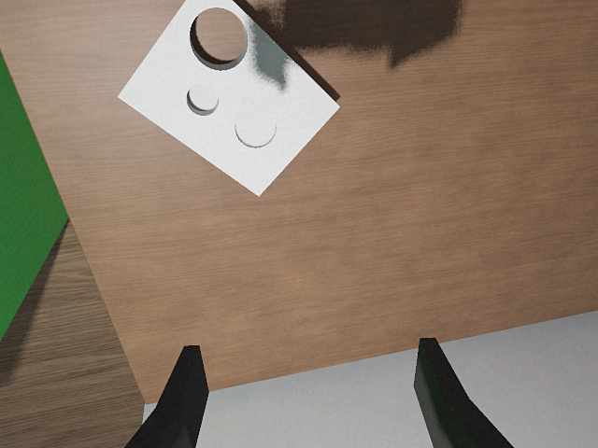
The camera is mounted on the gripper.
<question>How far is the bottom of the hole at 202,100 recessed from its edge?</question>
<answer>1.6 centimetres</answer>
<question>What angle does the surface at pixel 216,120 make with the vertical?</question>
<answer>90°</answer>
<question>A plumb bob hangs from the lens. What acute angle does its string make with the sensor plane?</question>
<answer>56°</answer>
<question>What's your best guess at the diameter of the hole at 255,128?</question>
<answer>4.3 centimetres</answer>
